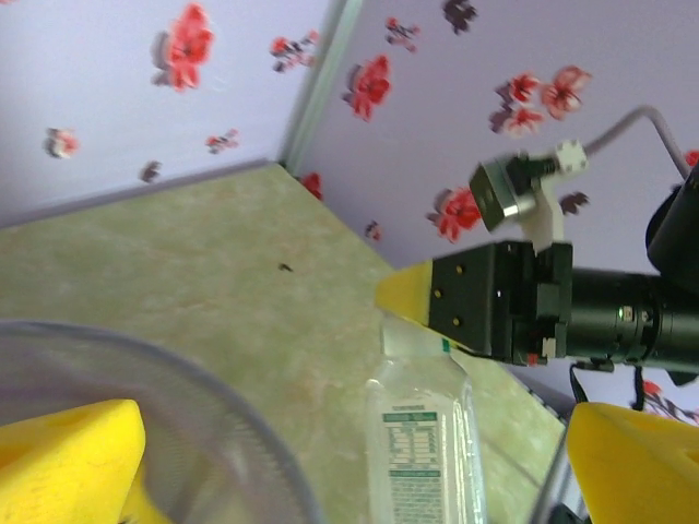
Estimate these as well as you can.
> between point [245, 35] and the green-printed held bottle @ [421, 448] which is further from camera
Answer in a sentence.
Of the pair point [245, 35] and the green-printed held bottle @ [421, 448], the one farther out is point [245, 35].
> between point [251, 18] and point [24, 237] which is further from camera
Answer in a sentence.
Of the pair point [251, 18] and point [24, 237], the one farther out is point [251, 18].
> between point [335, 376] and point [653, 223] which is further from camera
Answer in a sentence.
Of the pair point [335, 376] and point [653, 223], the one farther out is point [335, 376].
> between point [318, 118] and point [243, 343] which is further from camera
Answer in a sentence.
Of the pair point [318, 118] and point [243, 343], the one farther out is point [318, 118].
